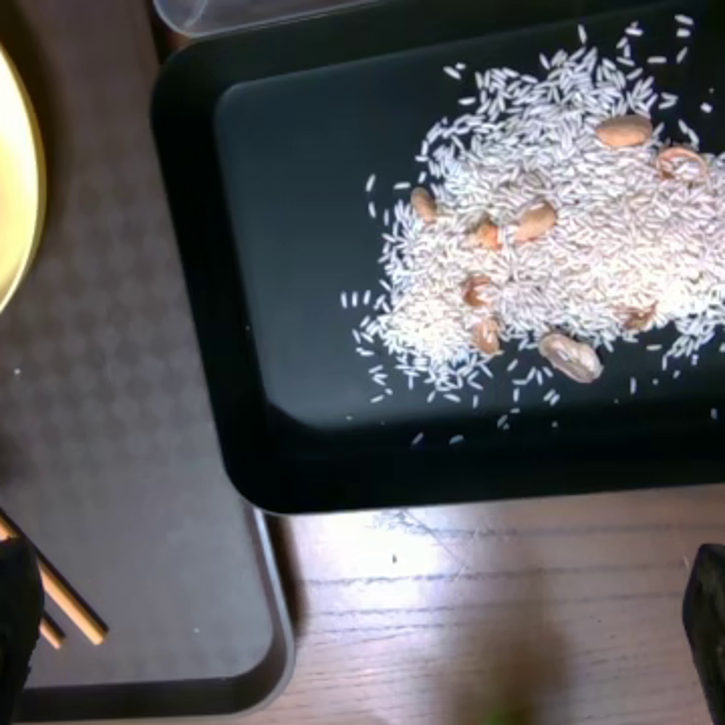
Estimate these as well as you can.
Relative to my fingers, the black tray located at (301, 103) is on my left.
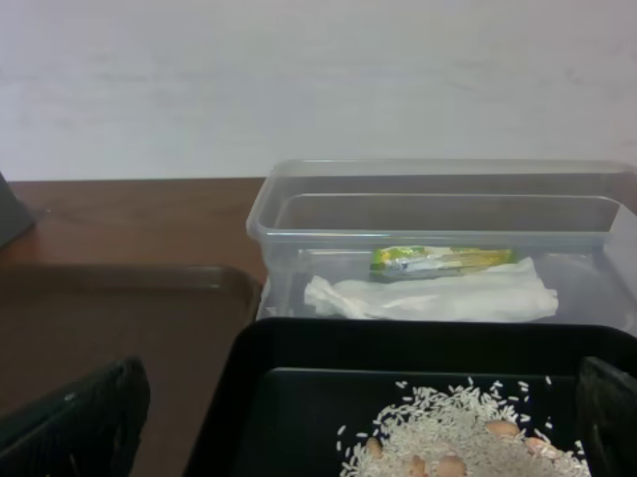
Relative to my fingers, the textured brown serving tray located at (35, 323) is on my left.
